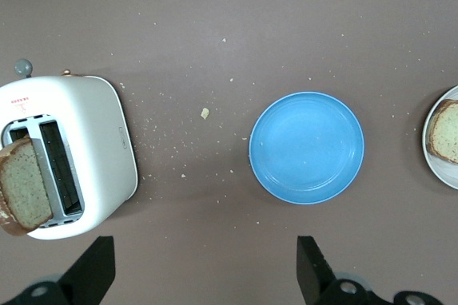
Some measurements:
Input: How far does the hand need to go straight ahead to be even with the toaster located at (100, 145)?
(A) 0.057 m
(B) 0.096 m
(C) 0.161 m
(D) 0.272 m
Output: (D)
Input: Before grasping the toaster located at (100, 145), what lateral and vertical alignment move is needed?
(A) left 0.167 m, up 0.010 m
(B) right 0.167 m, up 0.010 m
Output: (A)
